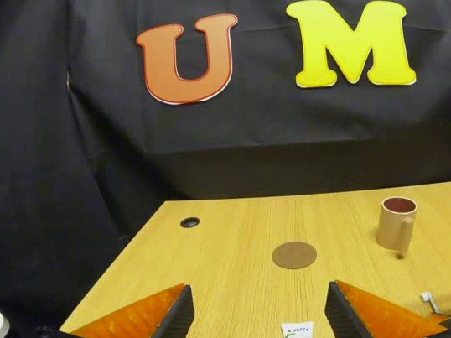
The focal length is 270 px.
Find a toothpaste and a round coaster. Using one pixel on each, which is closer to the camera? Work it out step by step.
Toothpaste: at (297, 331), depth ≈ 30.3 cm
Round coaster: at (293, 254), depth ≈ 48.9 cm
Compare the depths: 30.3 < 48.9
Closer: toothpaste
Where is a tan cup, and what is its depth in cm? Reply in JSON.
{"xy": [397, 205], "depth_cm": 50.3}
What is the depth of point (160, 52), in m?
0.78
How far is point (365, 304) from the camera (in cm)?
11.7
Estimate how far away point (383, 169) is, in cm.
81.2
